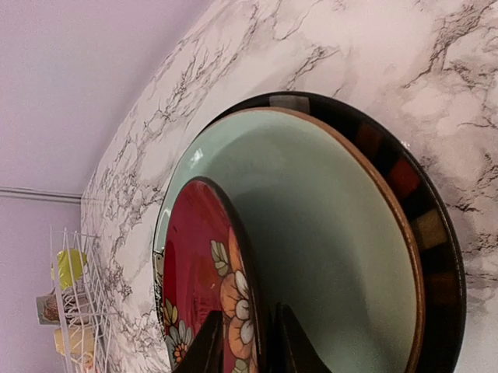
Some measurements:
does the gripper's pointing line pass within 30 mm of the red patterned plate at pixel x=194, y=280
A: Yes
B: No
Answer:
B
In this wrist-cam shot, should you move up or down to point straight at the pale green plate at pixel x=327, y=249?
A: down
B: up
Answer:
B
Point the gripper at the black-rimmed plate at pixel x=436, y=233: going by the camera picture, up or down?
A: up
B: down
Answer:
A
How far to go forward till I'm level with the pale green plate at pixel x=327, y=249? A rough figure will do.
Answer:
27 mm
Distance from the jaw tips to the red patterned plate at pixel x=194, y=280 along the approach axis?
A: 23 mm
B: 50 mm
C: 34 mm
Answer:
B
Relative to the gripper, how far over to the left or right is the pale green plate at pixel x=327, y=249?
A: left by 36 mm
B: right by 36 mm
Answer:
B
